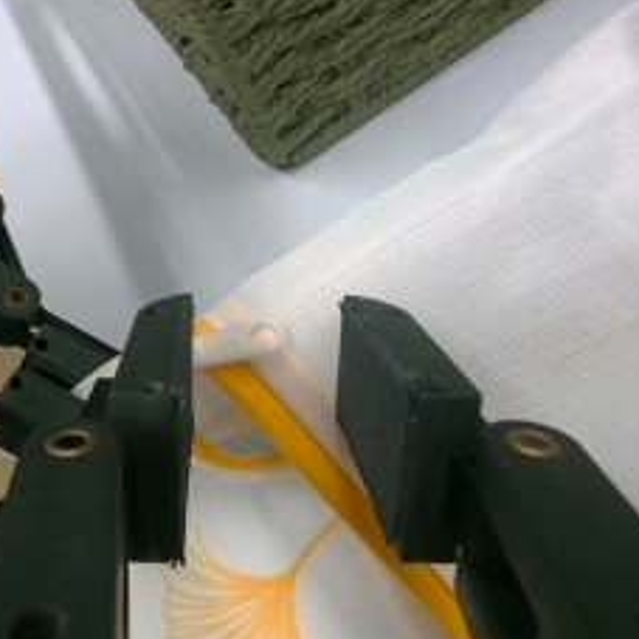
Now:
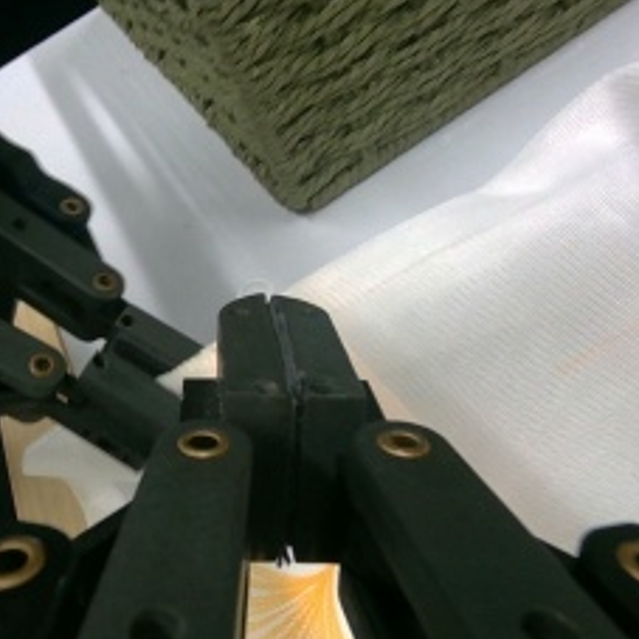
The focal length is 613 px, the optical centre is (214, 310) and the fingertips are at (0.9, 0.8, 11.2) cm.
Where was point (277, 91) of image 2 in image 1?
[249, 31]
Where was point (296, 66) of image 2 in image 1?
[271, 1]
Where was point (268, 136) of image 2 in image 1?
[241, 83]
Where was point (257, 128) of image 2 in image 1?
[227, 74]
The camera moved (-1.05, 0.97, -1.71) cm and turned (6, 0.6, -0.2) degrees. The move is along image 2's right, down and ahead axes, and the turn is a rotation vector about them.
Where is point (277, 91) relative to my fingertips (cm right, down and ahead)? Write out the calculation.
In image 1: (249, 31)
Lens distortion: small
Corrected for the turn = (249, 31) rotated by (-6, -0.6, 0.2) degrees = (242, 105)
Disparity in x = 242 - 277 = -35 px
Pixels from centre = 242 - 214 = 28 px
Depth = (focal length * move right - pixels from centre * move ahead) / disparity = (613 * (-1.05) - 28 * (-1.71)) / (-35) = (-643.65 - (-47.88)) / (-35) = -595.77 / (-35) = 17.0 cm
Right of the camera = (x - centre x) * depth / focal length = (277 - 214) * 17.0 / 613 = 1.7 cm
Down from the camera = (y - centre y) * depth / focal length = (91 - 310) * 17.0 / 613 = -6.1 cm
From the fingertips = (right, down, depth) - fingertips = (1.7, -6.1, 17.0) - (0.9, 0.8, 11.2) = (0.8, -6.9, 5.8) cm
Between the fingers? no
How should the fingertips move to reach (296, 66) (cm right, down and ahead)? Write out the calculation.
In image 1: (271, 1)
Lens distortion: small
Corrected for the turn = (271, 1) rotated by (-6, -0.6, 0.2) degrees = (263, 78)
Disparity in x = 263 - 296 = -33 px
Pixels from centre = 263 - 214 = 49 px
Depth = (focal length * move right - pixels from centre * move ahead) / disparity = (613 * (-1.05) - 49 * (-1.71)) / (-33) = (-643.65 - (-83.79)) / (-33) = -559.86 / (-33) = 17.0 cm
Right of the camera = (x - centre x) * depth / focal length = (296 - 214) * 17.0 / 613 = 2.3 cm
Down from the camera = (y - centre y) * depth / focal length = (66 - 310) * 17.0 / 613 = -6.8 cm
From the fingertips = (right, down, depth) - fingertips = (2.3, -6.8, 17.0) - (0.9, 0.8, 11.2) = (1.4, -7.6, 5.8) cm
Between the fingers? no
